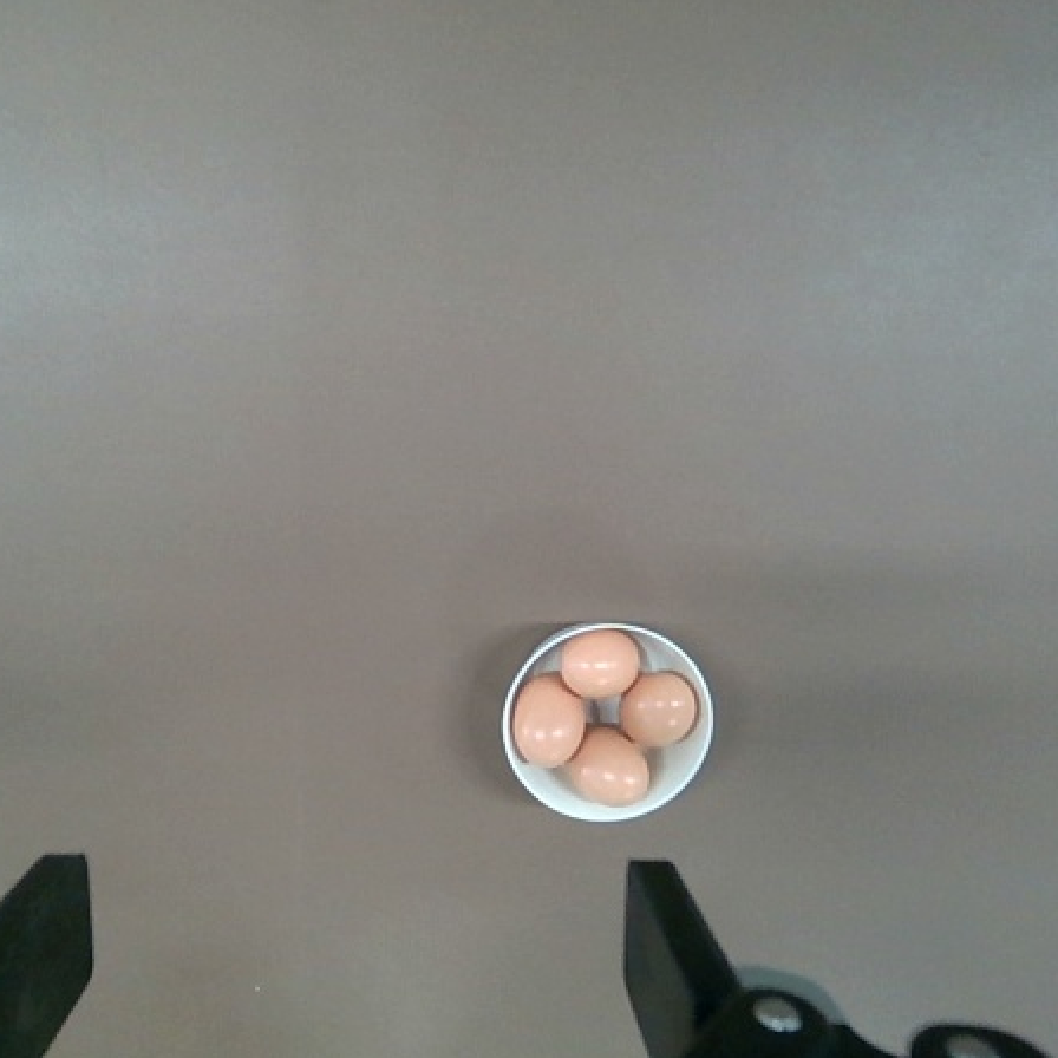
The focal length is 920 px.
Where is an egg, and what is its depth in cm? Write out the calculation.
Position in the image: (549, 719)
Edge pixels: (549, 674), (549, 766)
Size in pixels = 766 - 674 = 92 px
True size ≈ 5.2 cm
Depth = focal length * true size / size in pixels = 920 * 5.2 / 92 = 52.0 cm
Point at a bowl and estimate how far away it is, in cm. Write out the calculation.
Position in the image: (674, 766)
Edge pixels: (501, 722), (712, 722)
Size in pixels = 712 - 501 = 211 px
True size ≈ 12.1 cm
Depth = focal length * true size / size in pixels = 920 * 12.1 / 211 = 52.8 cm
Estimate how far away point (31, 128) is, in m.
0.505
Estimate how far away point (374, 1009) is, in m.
0.605
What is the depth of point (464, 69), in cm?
49.6
